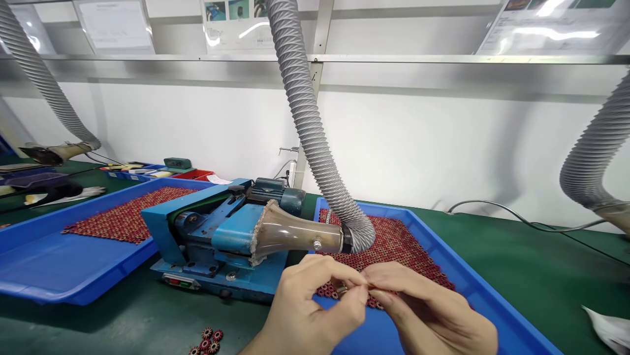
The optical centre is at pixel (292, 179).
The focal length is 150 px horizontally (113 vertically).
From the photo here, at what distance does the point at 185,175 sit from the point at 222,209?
2.451 ft

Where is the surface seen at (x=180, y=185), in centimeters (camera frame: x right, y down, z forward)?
(-57.2, 4.3, 78.7)

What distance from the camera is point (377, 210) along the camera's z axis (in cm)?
64.8

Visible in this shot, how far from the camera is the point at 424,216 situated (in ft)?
2.69

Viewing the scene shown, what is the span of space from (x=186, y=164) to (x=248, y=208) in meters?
0.85

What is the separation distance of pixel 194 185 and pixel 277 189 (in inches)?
19.92

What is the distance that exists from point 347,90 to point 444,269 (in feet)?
2.80

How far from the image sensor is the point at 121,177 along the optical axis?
880 mm

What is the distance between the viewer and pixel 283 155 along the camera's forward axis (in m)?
0.80

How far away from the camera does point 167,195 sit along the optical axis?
2.388 ft

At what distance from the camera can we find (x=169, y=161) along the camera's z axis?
3.129ft

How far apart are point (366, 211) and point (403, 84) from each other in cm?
69.1

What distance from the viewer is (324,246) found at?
0.31 metres

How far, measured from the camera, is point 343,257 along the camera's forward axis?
432 millimetres

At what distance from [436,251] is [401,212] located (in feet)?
0.68

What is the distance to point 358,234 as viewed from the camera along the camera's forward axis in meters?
0.32

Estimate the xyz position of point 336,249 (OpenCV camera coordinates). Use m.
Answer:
(0.088, 0.185, 0.307)

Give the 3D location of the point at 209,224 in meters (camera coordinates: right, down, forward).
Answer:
(-0.169, 0.122, 0.316)
